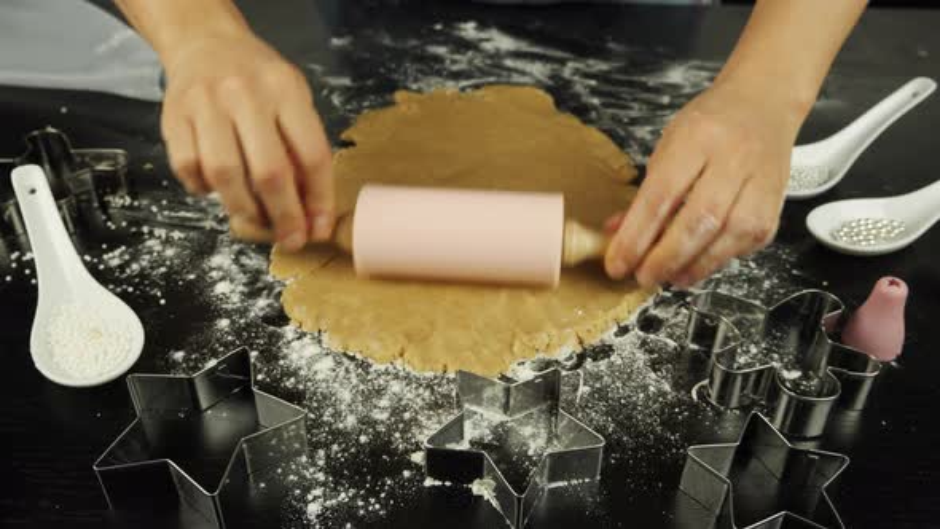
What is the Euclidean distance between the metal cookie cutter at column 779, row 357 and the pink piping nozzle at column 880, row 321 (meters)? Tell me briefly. roughly 0.057 m
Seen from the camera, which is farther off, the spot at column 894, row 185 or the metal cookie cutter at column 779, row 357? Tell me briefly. The spot at column 894, row 185 sits farther back.
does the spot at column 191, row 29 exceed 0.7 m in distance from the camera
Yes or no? no
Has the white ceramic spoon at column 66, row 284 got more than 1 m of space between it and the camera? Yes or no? no
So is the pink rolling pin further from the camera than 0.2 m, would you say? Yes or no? yes
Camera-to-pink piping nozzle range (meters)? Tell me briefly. 0.585 m, roughly.
